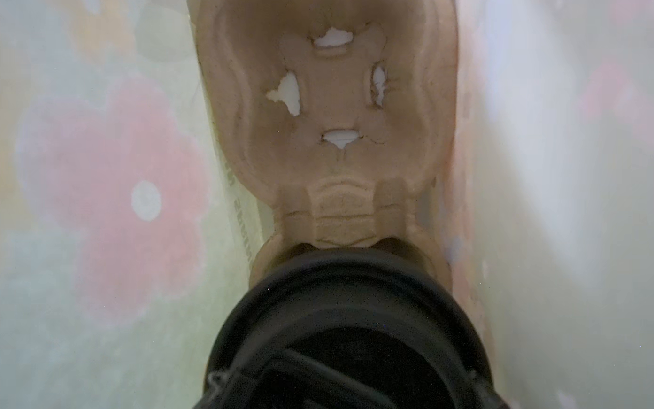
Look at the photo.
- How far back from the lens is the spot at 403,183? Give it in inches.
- I'd estimate 5.4 in.
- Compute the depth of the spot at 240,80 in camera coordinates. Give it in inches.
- Around 5.5 in.
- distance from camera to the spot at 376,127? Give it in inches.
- It's about 5.9 in away.
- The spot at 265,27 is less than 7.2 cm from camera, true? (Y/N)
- N
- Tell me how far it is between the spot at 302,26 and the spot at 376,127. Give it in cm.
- Roughly 5.3 cm in a straight line.
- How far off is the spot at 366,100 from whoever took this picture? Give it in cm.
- I'd estimate 15.0 cm.
